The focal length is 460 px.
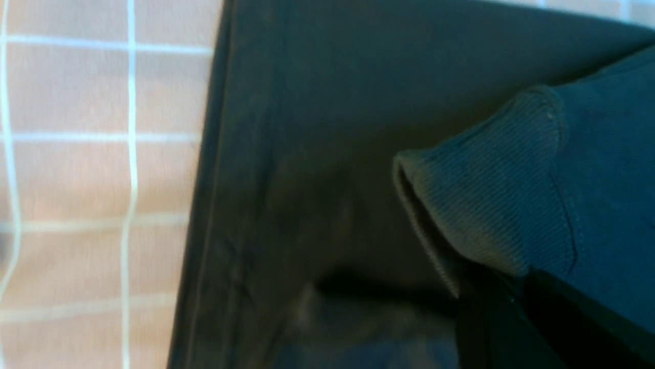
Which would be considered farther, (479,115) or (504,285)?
(479,115)

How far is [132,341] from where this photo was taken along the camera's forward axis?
202 millimetres

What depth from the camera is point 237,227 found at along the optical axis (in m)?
0.203

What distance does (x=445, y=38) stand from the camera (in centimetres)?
20.6

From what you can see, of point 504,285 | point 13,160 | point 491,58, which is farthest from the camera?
point 491,58

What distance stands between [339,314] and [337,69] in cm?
10.9

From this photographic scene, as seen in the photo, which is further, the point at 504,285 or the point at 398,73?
the point at 398,73

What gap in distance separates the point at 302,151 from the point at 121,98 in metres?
0.078

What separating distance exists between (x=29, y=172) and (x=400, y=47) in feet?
0.538

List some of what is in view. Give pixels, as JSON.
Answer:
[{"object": "ribbed cuff", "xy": [491, 195]}]

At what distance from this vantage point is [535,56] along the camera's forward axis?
218 millimetres

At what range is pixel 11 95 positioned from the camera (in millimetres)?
184

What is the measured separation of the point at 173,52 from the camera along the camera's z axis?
0.196 metres

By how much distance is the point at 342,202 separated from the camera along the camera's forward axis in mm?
211

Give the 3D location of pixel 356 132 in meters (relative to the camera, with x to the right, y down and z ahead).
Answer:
(0.012, -0.025, 0.206)

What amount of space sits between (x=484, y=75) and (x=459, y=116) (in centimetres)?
2.1

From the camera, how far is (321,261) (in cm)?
21.1

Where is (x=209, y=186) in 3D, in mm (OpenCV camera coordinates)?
(-52, -2, 201)
